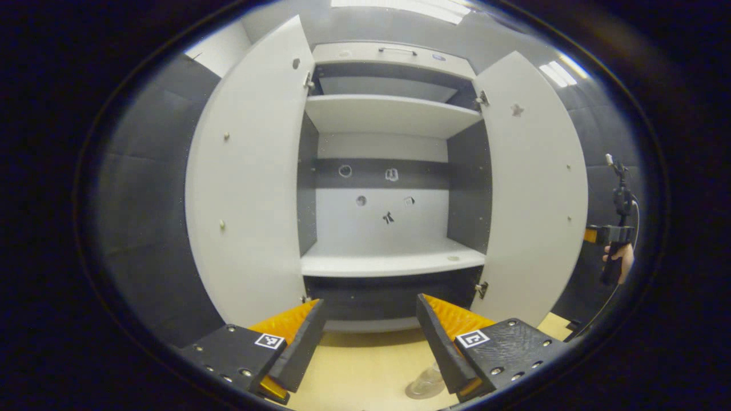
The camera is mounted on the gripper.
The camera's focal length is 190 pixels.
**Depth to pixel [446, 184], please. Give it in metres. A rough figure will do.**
roughly 0.68 m

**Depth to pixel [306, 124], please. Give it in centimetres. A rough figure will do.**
roughly 46 cm

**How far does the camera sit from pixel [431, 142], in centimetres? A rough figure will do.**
roughly 67 cm

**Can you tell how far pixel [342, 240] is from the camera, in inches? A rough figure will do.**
roughly 26 in

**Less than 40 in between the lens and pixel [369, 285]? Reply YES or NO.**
YES

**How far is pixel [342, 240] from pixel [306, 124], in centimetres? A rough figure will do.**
roughly 47 cm

